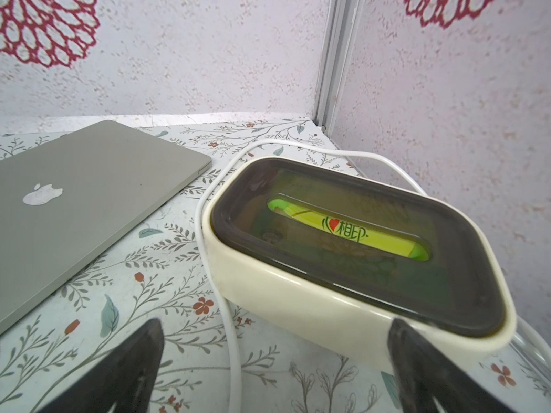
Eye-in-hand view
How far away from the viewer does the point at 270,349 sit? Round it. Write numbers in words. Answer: seven inches
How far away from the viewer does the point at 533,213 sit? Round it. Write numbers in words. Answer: eight inches
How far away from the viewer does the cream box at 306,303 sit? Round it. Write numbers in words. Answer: six inches
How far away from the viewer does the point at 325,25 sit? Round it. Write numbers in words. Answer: seventeen inches
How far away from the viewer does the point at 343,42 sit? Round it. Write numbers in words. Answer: seventeen inches
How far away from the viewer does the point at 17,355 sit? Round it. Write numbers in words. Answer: six inches
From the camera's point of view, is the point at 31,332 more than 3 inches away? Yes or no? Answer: yes
